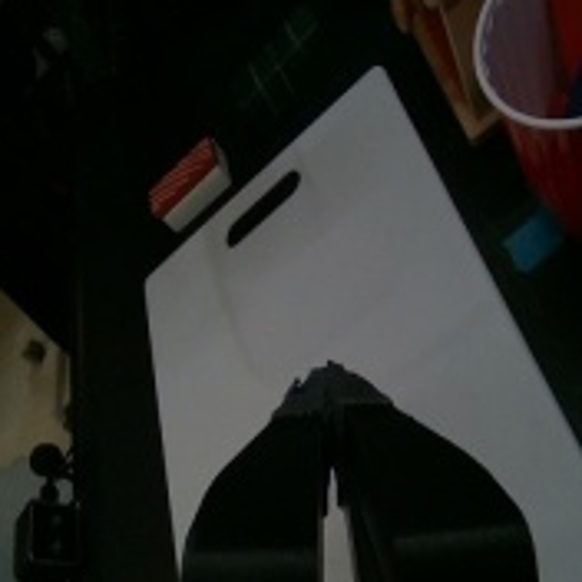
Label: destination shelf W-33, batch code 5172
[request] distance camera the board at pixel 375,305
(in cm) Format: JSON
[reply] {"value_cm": 36.6}
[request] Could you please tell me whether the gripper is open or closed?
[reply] The gripper looks closed, with its fingertips together.
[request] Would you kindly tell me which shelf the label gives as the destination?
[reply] The destination shelf is W-33.
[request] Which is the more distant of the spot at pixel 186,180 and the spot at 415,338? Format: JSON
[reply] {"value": "spot at pixel 186,180"}
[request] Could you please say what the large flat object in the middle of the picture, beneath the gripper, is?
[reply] A white cutting board
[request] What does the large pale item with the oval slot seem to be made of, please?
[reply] Plastic, it seems
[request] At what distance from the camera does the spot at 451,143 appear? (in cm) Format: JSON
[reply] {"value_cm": 38.2}
